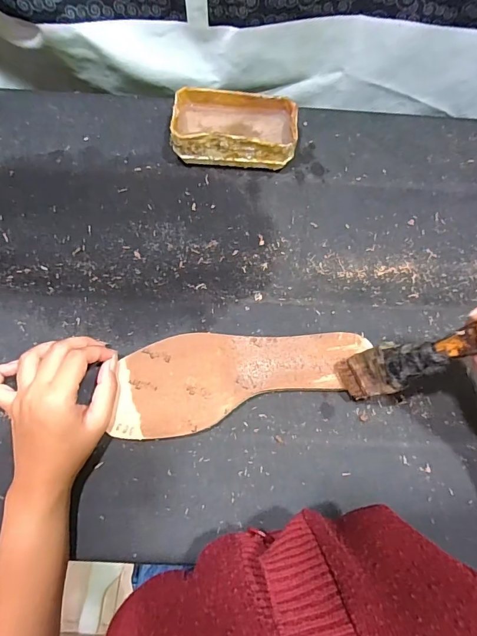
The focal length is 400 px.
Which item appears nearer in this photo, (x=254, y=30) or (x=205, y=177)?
(x=205, y=177)

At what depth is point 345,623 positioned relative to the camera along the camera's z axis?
0.18 metres

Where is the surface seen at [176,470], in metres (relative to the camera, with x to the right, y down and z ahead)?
(-0.053, 0.131, 0.342)

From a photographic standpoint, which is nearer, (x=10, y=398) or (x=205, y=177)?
(x=10, y=398)

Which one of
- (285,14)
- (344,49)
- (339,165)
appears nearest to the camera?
(339,165)

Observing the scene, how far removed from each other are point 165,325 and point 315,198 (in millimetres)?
213

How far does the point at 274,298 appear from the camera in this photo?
399 millimetres

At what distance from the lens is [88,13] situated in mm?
541

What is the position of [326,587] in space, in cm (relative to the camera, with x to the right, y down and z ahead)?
(4.5, 13.7, 20.4)

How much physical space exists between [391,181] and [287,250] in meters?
0.14

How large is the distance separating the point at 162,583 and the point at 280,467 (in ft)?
0.41

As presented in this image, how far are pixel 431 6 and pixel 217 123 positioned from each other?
372mm

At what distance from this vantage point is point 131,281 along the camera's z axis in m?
0.41

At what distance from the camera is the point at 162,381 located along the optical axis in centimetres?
35.2

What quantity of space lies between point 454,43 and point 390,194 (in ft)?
1.13

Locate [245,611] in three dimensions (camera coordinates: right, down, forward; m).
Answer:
(0.003, 0.148, 0.202)

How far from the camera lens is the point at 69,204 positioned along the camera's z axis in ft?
1.44

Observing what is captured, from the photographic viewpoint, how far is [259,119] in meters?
0.44

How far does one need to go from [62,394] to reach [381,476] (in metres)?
0.27

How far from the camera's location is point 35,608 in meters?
0.28

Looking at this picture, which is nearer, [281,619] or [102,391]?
[281,619]

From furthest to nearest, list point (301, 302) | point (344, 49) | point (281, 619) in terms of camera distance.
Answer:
point (344, 49) > point (301, 302) > point (281, 619)

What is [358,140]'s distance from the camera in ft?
1.48
